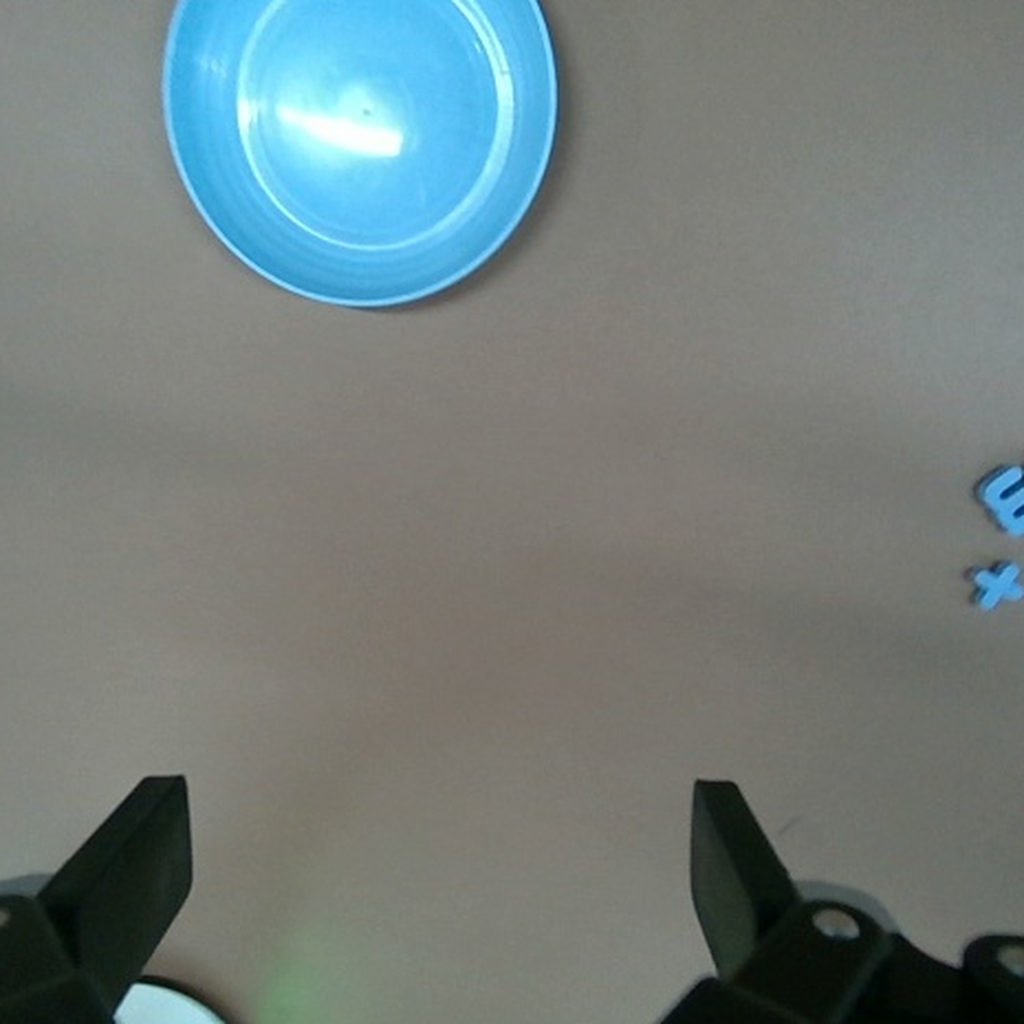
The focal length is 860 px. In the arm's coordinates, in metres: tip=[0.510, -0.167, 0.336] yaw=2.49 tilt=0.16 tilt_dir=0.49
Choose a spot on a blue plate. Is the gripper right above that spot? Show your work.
Blue plate: pixel (357, 128)
Going straight down, the gripper lands at: (515, 473)
Error right in the image ≈ -0.081 m
Error up in the image ≈ 0.187 m
Image right, in the arm's axes = (cos(yaw), sin(yaw)) = (cos(2.49), sin(2.49)) = (-0.795, 0.606)
Image up, in the arm's axes = (-sin(yaw), cos(yaw)) = (-0.606, -0.795)
Move = error right × image right + error up × image up = -0.081 × (-0.795, 0.606) + 0.187 × (-0.606, -0.795) = (-0.049, -0.198) m
Goal = tip + move = (0.510, -0.167) + (-0.049, -0.198) = (0.461, -0.365) m
Distance to move = √((-0.049)² + (-0.198)²) = 0.204 m
Lined up (within 0.02 m)? 0.204 ≥ 0.02, so no
